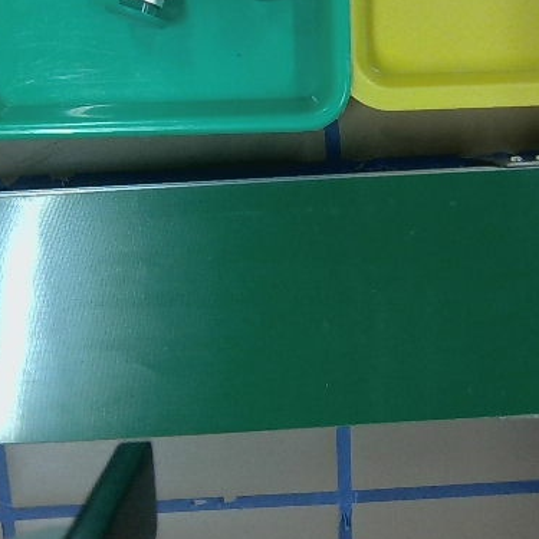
- For the hand to aim right at the green tray at pixel (x=46, y=59), up or down according to its camera?
[a] up [b] down
- [a] up
- Camera distance of the green tray at pixel (x=46, y=59)?
[a] 43.0 centimetres [b] 79.9 centimetres
- [a] 43.0 centimetres
- how far sideways is the green tray at pixel (x=46, y=59) from the tool tip
[a] left: 17.8 centimetres [b] right: 17.8 centimetres
- [a] left: 17.8 centimetres
